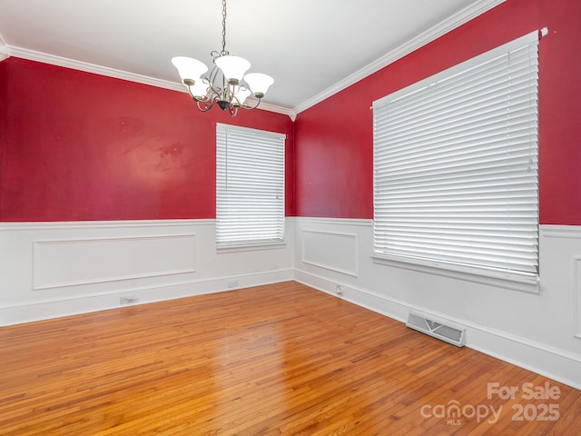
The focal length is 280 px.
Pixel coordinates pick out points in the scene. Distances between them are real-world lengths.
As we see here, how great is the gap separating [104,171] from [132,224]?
72 centimetres

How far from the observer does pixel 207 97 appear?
2428 mm

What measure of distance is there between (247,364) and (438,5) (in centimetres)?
334

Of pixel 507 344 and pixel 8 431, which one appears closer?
pixel 8 431

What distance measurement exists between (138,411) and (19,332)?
2078mm

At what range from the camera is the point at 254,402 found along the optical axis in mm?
1773

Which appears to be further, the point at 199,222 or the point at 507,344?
the point at 199,222

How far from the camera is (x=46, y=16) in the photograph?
251 centimetres

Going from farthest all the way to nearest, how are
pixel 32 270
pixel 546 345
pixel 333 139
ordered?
pixel 333 139 > pixel 32 270 > pixel 546 345

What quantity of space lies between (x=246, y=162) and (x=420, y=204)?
267cm

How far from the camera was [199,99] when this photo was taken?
90.8 inches

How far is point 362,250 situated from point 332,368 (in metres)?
1.70

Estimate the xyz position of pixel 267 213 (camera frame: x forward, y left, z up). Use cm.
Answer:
(470, 38, 8)

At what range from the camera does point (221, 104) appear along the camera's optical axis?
7.36 ft

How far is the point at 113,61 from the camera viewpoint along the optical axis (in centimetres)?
326

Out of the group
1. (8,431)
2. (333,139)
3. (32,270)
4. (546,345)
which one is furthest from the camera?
(333,139)

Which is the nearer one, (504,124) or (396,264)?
(504,124)

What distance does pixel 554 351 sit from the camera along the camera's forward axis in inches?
79.3

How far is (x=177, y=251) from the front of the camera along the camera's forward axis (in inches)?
154

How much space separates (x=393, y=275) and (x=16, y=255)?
4098 mm

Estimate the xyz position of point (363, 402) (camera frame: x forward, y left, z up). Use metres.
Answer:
(1.78, -0.46, -1.16)

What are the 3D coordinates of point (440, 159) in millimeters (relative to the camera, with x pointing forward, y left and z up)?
(2709, -1436, 560)

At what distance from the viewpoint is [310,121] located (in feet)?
14.8
